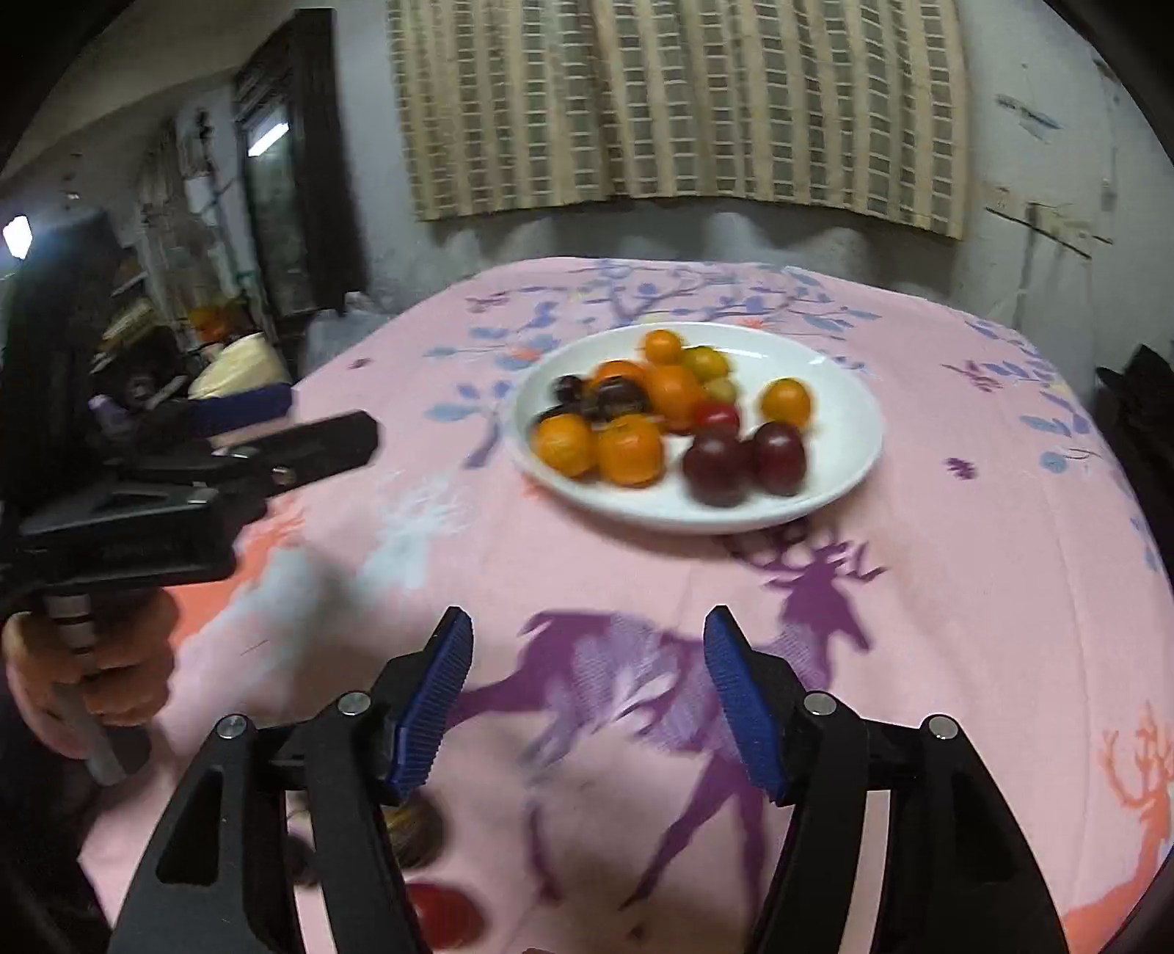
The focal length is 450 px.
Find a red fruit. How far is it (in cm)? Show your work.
Pixel: (703, 409)
Edge pixels: (694, 412), (740, 419)
Span in the image = √((740 − 694)² + (419 − 412)²) = 47 px
Real span ≈ 2.9 cm
Depth = focal length × real span ÷ span in the image = 450 × 2.9 ÷ 47 = 27.8 cm
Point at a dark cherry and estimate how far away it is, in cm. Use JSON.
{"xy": [569, 389], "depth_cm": 31.6}
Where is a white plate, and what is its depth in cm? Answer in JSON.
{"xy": [845, 432], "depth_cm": 26.7}
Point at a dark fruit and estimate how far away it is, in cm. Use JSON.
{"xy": [776, 445], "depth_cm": 23.2}
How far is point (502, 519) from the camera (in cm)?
26.6
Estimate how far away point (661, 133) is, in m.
0.688
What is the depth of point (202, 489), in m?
0.079
